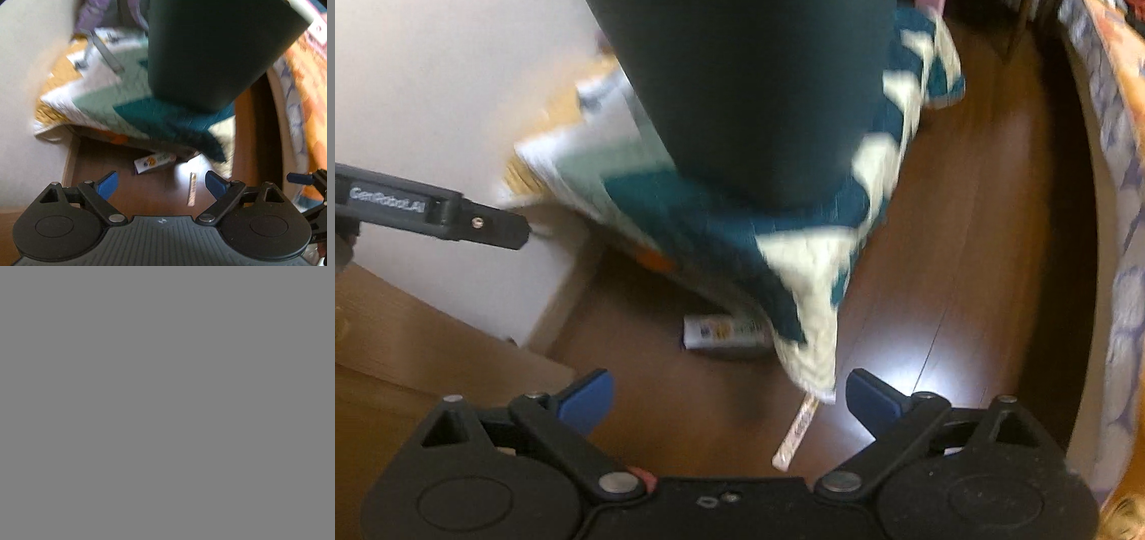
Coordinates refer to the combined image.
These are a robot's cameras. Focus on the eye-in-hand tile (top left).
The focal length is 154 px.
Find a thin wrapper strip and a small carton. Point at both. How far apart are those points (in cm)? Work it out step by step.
Thin wrapper strip: at (191, 189), depth ≈ 64.9 cm
Small carton: at (152, 162), depth ≈ 60.9 cm
Offset across the image ≈ 21.7 cm
Depth offset = 64.9 − 60.9 = 4.0 cm
Total distance = √(offset across the image² + depth offset²) = √(21.7² + 4.0²) = 22.1 cm
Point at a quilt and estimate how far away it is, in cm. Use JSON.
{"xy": [114, 96], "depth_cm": 30.1}
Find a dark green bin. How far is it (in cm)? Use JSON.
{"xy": [206, 47], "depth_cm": 18.5}
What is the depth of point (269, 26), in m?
0.117
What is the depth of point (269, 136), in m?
0.803
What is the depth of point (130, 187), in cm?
60.8
